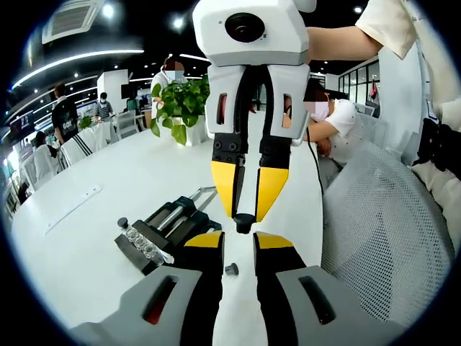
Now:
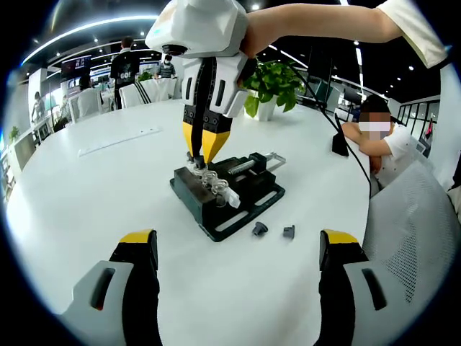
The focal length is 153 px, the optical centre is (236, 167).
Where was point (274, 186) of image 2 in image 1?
[208, 224]
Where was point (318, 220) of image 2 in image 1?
hidden
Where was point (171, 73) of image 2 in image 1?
[109, 112]
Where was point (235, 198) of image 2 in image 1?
[167, 257]
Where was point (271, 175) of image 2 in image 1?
[202, 215]
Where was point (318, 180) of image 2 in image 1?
hidden
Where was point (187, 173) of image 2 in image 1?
[125, 241]
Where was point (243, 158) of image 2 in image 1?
[172, 205]
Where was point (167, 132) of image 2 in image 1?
[108, 188]
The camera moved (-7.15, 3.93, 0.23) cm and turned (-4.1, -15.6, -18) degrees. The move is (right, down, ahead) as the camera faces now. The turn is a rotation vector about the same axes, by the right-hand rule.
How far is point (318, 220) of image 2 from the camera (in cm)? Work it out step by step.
Same point in image 1: hidden, so can't triangulate
Depth: about 21.2 cm
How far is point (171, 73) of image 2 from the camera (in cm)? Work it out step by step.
Same point in image 1: (109, 112)
Lens distortion: too large to triangulate
Depth: about 289.3 cm
